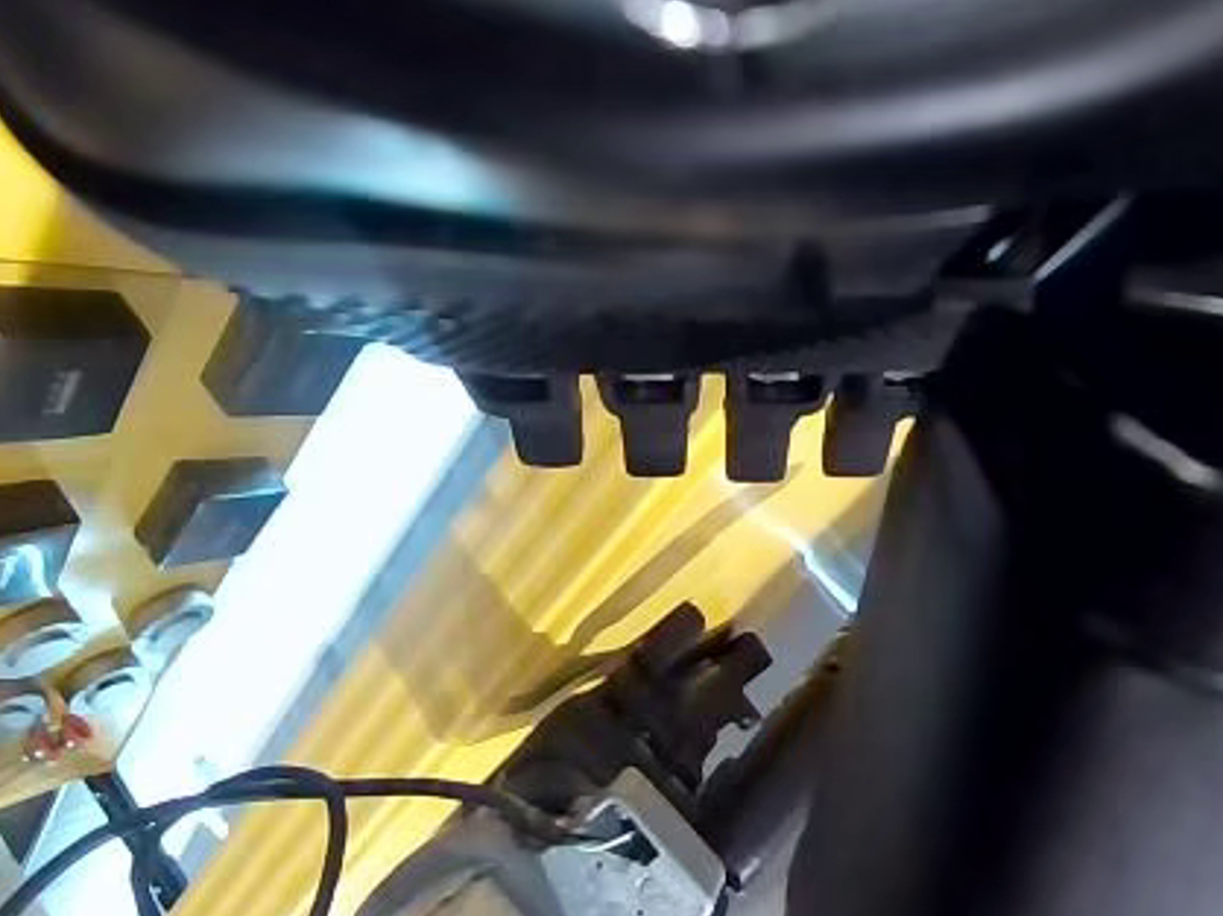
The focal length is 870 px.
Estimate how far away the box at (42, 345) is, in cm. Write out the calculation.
Real size ≈ 11.7 cm
Opposite edges: (38, 440), (45, 291)
Apparent size = √((45 − 38)² + (440 − 291)²) = 149 px
Distance from the camera = focal length × real size ÷ apparent size = 870 × 11.7 ÷ 149 = 68.3 cm
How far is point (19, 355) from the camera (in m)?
0.619
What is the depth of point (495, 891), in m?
0.233
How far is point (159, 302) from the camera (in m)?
0.724
